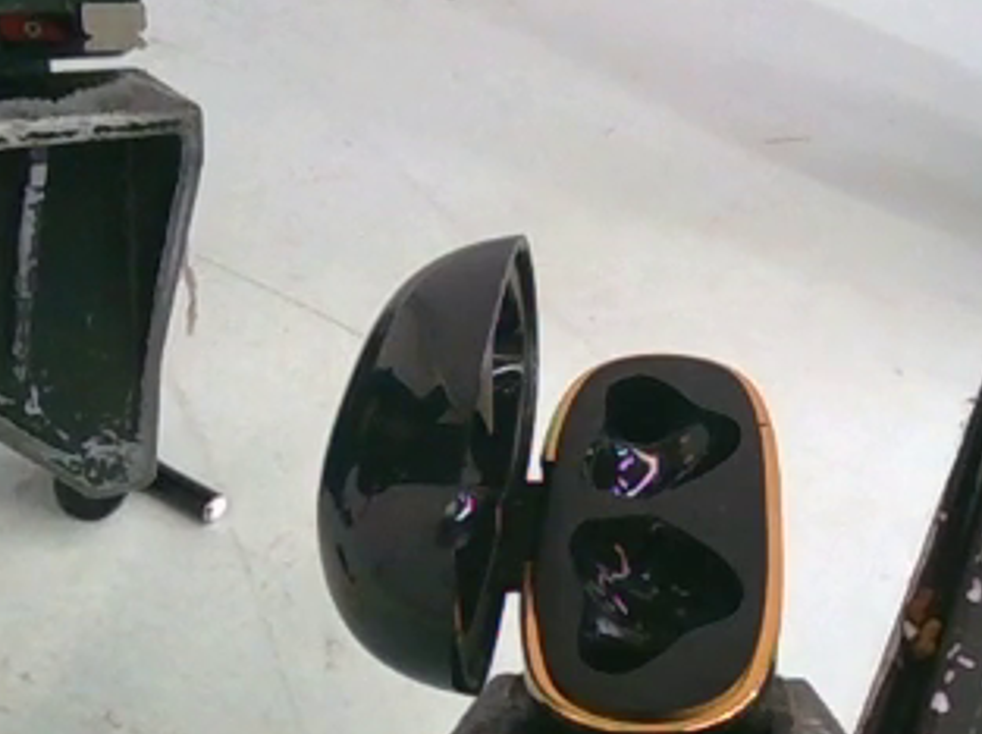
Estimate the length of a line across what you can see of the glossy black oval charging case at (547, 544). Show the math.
Actual span ≈ 4.2 cm
Endpoints: (340, 417), (768, 680)
Span in pixels = √((768 − 340)² + (680 − 417)²) = 502 px
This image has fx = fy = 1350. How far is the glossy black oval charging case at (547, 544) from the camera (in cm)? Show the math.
Distance from the camera = focal length × actual span / span in pixels = 1350 × 4.2 / 502 = 11.3 cm
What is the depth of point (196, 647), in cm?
24.8
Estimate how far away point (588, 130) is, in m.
0.38
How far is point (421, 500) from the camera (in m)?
0.11
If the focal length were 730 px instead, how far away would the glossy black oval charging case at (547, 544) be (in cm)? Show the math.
Distance from the camera = focal length × actual span / span in pixels = 730 × 4.2 / 502 = 6.1 cm
